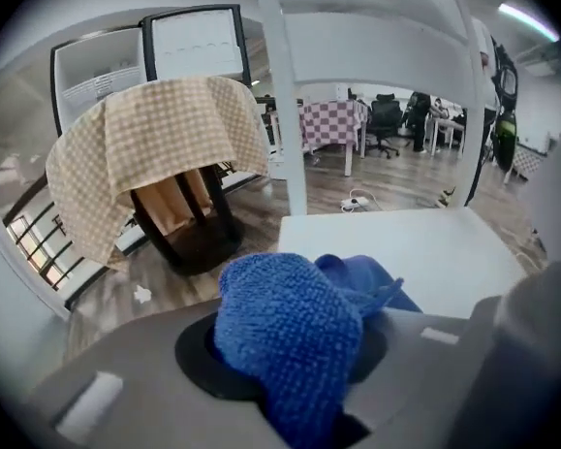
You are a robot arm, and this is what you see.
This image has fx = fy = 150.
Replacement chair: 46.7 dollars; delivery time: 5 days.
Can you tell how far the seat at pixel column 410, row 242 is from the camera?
approx. 155 mm
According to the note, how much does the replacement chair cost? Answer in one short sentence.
The replacement chair costs 46.7 dollars.
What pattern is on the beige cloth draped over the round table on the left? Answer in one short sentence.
The beige cloth has a checked pattern.
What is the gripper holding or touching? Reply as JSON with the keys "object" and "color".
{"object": "cloth", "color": "blue"}
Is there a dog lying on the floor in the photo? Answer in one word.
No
